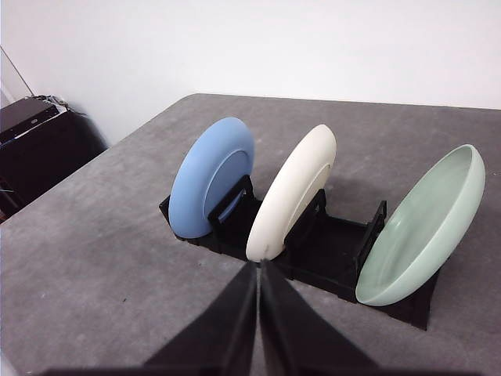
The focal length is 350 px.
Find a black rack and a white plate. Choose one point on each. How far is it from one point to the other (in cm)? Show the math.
Black rack: pixel (324, 254), depth ≈ 49.5 cm
White plate: pixel (303, 174), depth ≈ 37.4 cm
Gap across the image ≈ 11.8 cm
Depth gap = 49.5 - 37.4 = 12.1 cm
Distance = sqrt(gap across the image^2 + depth gap^2) = sqrt(11.8^2 + 12.1^2) = 16.9 cm
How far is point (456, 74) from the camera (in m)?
0.659
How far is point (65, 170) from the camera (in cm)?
167.7
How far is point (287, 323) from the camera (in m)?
0.082
